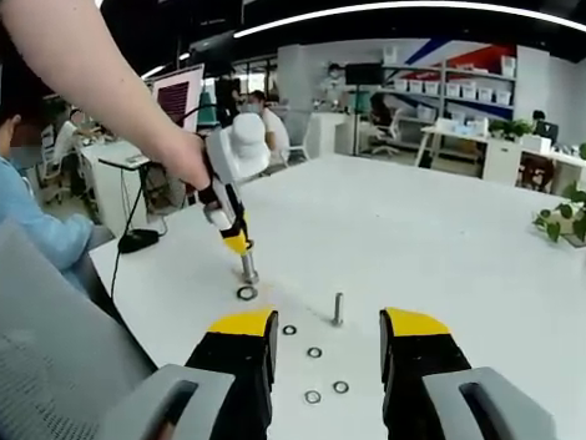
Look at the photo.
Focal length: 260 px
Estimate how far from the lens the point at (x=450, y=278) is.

The depth is 41.2 cm.

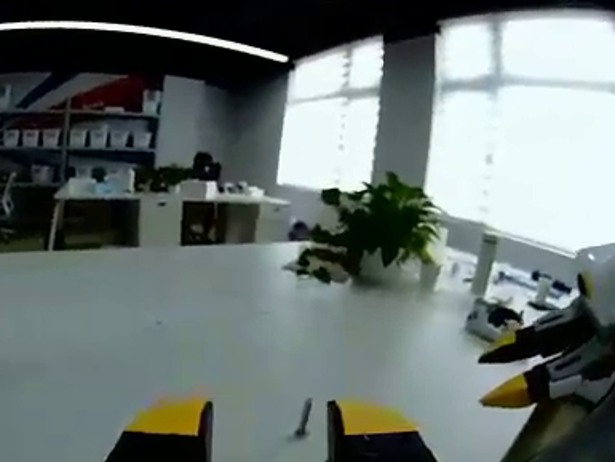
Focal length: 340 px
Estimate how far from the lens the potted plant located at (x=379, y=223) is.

The depth is 103.9 cm.

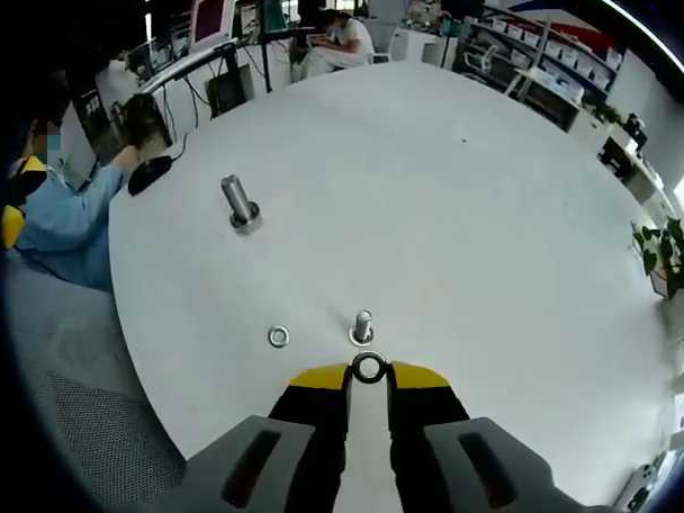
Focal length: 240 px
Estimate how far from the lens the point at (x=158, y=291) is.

The depth is 21.7 cm.

